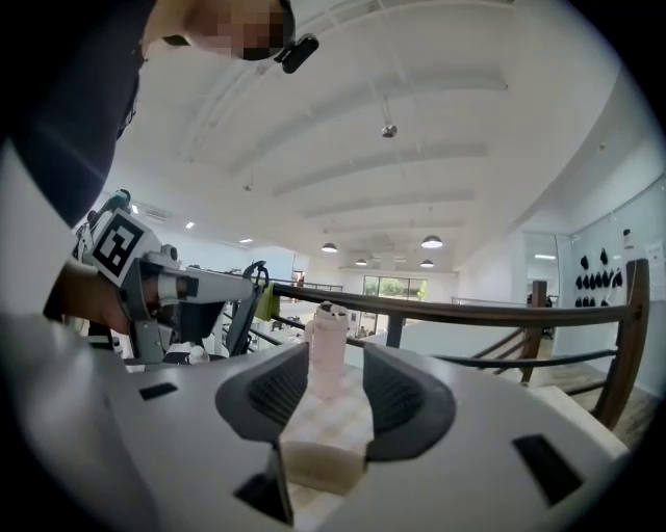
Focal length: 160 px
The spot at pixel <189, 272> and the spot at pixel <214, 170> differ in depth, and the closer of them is the spot at pixel <189, 272>.
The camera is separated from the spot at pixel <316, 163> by 3.35 m.
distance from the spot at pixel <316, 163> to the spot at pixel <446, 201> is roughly 3.51 m
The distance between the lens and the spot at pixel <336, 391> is 0.39 m.
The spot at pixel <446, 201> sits 3.51 m from the camera.
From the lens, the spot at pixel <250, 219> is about 5.14 m away.
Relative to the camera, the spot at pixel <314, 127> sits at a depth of 2.24 m.
